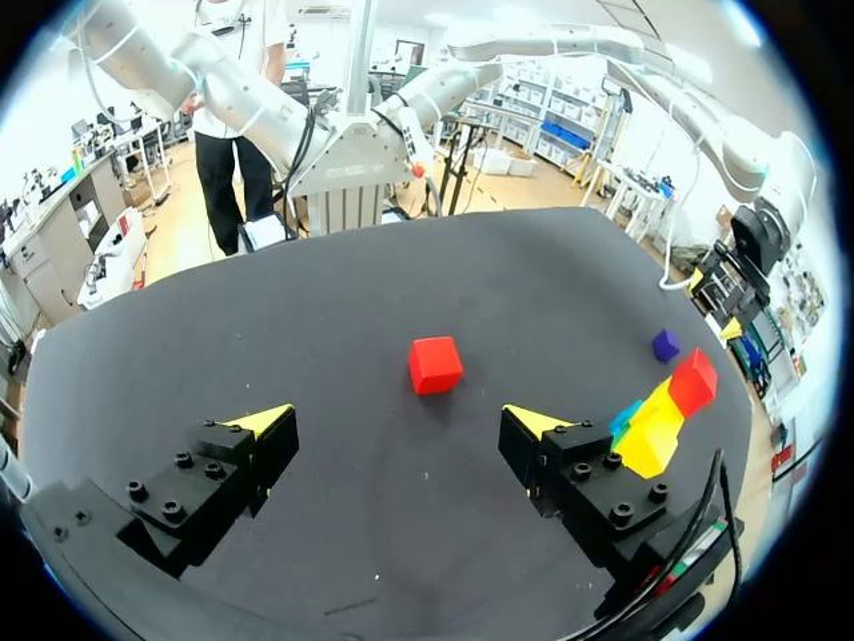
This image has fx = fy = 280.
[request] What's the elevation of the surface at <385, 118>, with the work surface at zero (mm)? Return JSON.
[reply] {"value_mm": 76}
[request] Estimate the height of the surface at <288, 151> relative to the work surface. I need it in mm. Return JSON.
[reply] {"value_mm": 21}
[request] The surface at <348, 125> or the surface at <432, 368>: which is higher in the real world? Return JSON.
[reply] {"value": "surface at <348, 125>"}
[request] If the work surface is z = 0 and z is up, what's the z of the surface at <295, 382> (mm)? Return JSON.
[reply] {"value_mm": 0}
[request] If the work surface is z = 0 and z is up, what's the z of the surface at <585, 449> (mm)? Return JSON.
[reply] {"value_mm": 127}
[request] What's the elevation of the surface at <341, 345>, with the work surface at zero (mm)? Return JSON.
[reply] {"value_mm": 0}
